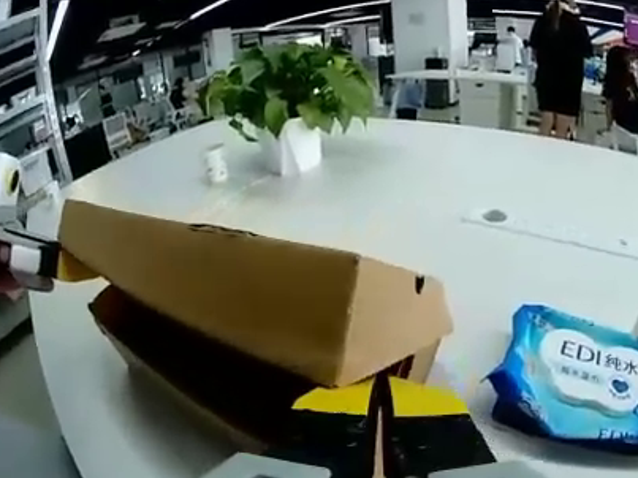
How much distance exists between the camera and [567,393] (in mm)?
168

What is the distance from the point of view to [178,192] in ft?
2.51

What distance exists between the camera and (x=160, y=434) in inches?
9.39

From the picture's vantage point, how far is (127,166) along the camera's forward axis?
1.15 metres

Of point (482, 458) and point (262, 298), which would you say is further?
point (262, 298)

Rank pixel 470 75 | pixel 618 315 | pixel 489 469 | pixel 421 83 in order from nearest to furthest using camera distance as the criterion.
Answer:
1. pixel 489 469
2. pixel 618 315
3. pixel 470 75
4. pixel 421 83

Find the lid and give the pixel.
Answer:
[241, 280]

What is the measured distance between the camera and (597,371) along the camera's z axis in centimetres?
17.2

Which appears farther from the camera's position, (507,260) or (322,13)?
(322,13)

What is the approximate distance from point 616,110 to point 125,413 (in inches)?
117.10

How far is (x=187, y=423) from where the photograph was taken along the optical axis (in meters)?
0.25

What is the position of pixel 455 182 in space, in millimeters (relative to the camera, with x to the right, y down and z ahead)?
(254, -105, 583)

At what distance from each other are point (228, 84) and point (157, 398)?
58.6 centimetres

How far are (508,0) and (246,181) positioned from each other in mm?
6541

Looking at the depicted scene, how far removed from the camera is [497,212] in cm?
46.8

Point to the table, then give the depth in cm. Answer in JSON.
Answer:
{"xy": [524, 193], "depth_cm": 50.6}

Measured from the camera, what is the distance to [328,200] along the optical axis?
1.952ft

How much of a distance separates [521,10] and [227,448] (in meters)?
6.96

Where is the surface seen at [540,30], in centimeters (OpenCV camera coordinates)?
(161.3, -159.7, 175.0)
